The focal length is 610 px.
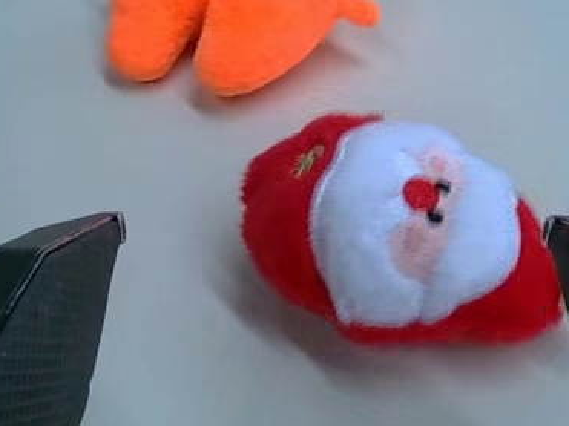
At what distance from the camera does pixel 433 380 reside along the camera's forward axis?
14.4cm

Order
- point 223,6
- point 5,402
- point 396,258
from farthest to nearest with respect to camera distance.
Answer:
point 223,6, point 396,258, point 5,402

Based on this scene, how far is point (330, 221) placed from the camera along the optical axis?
5.09 inches

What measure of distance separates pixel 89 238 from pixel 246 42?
0.128m

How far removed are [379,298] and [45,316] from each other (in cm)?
7.2

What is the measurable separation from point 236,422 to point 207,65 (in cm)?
11.8

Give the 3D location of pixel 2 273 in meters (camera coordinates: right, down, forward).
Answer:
(-0.033, 0.007, 0.070)

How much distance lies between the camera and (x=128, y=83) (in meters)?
0.229

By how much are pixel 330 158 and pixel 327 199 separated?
11 mm

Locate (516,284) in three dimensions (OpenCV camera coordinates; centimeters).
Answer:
(5.1, 1.6, 13.3)

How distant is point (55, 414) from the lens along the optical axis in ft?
0.241

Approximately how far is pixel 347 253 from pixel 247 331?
0.133ft

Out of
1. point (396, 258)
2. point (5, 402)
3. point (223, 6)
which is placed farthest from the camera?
point (223, 6)

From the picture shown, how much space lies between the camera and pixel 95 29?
9.78 inches

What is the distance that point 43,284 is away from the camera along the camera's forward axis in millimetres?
71

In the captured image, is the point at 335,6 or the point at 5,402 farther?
the point at 335,6

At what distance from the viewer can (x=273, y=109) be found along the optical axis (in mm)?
223

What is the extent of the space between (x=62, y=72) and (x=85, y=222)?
0.518 feet

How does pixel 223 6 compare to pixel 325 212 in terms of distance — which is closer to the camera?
pixel 325 212

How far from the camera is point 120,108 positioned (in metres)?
0.221

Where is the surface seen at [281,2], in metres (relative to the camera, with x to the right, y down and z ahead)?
(-0.001, -0.071, 0.202)

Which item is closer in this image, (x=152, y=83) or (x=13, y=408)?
(x=13, y=408)

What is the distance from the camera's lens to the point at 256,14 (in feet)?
0.658
